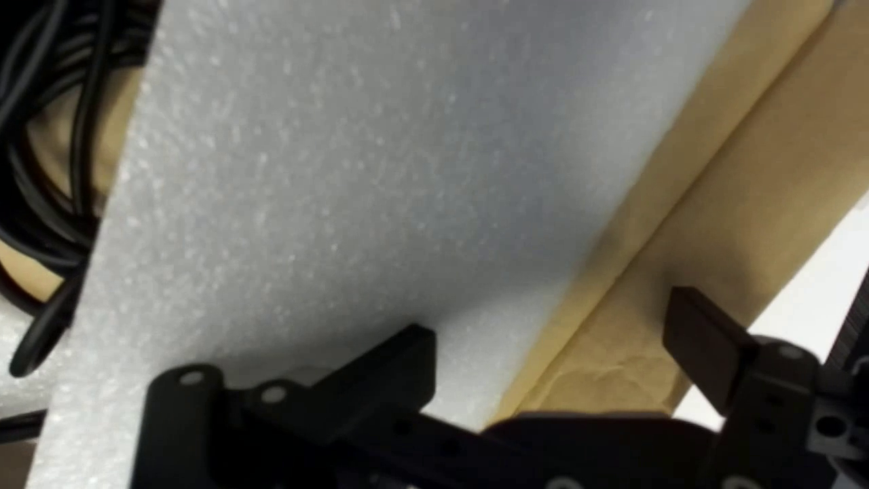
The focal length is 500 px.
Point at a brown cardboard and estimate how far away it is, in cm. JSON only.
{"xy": [732, 203], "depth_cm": 15.2}
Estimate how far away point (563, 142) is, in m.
0.133
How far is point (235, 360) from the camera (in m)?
0.116
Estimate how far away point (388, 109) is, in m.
0.103
